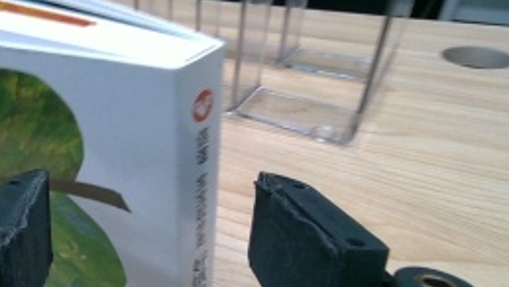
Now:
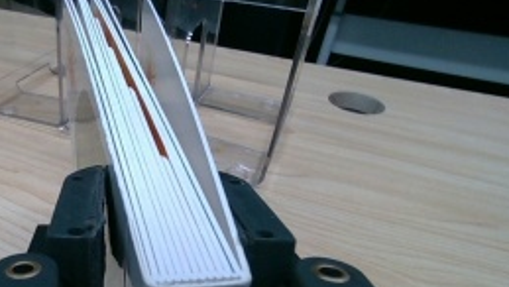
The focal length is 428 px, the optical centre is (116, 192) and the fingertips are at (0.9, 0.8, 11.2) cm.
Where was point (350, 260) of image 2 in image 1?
[458, 223]
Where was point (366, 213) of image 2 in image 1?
[482, 172]
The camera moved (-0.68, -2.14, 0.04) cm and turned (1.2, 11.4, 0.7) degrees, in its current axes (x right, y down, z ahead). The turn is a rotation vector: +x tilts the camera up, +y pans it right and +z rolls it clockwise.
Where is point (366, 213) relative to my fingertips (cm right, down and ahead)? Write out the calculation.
In image 1: (482, 172)
Lens distortion: small
With the camera's turn undone = (482, 172) rotated by (-1.2, -11.4, -0.7) degrees = (354, 180)
Disparity in y = 180 − 213 = -33 px
Pixels from centre = 180 − 192 = -12 px
Depth = (focal length × move down − pixels from centre × move ahead) ÷ disparity = (428 × (-2.14) − (-12) × 0.04) ÷ (-33) = (-915.92 − (-0.48)) ÷ (-33) = -915.44 ÷ (-33) = 27.7 cm
Right of the camera ≈ 16.3 cm
Down from the camera ≈ 1.4 cm
Offset = (right, down, depth) − fingertips = (16.3, 1.4, 27.7) − (0.9, 0.8, 11.2) = (15.4, 0.6, 16.5) cm
Would the fingertips close on that exact spot? no
